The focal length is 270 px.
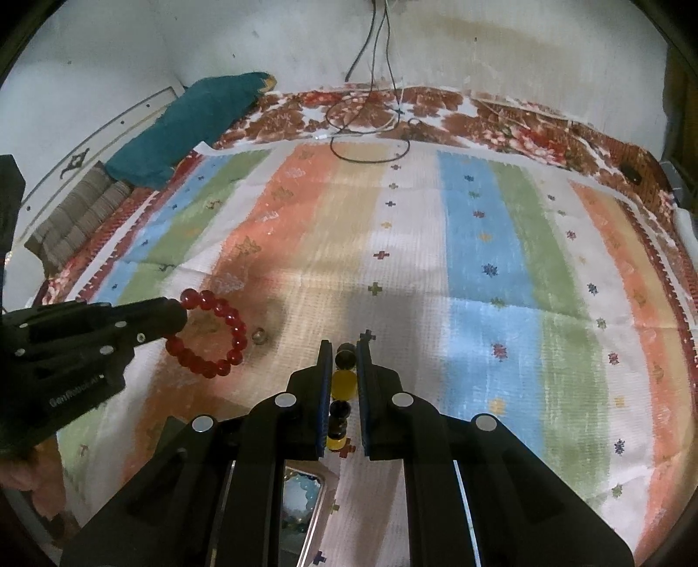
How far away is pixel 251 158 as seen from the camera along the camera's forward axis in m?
0.560

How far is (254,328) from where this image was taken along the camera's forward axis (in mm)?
286

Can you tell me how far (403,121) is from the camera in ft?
1.973

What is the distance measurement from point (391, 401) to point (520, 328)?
0.247 meters

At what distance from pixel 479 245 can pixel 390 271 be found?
0.136 meters

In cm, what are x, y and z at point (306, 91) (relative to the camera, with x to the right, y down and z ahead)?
(-14.8, -68.3, 75.8)

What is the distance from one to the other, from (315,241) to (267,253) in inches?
2.66

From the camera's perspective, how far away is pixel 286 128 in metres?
0.646

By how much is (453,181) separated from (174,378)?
517mm

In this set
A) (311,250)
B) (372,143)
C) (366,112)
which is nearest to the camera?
(311,250)

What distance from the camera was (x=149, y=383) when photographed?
0.773 feet

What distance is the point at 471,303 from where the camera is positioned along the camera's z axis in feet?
0.903

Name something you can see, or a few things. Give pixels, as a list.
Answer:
- black-and-yellow bead bracelet (343, 383)

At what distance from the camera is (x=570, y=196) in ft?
1.324

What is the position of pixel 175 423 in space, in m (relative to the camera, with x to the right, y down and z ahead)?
(-0.137, 0.109, 0.159)

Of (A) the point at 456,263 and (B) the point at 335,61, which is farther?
(B) the point at 335,61

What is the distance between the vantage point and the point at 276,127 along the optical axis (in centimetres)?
65.7

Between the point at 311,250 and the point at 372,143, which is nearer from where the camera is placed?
the point at 311,250
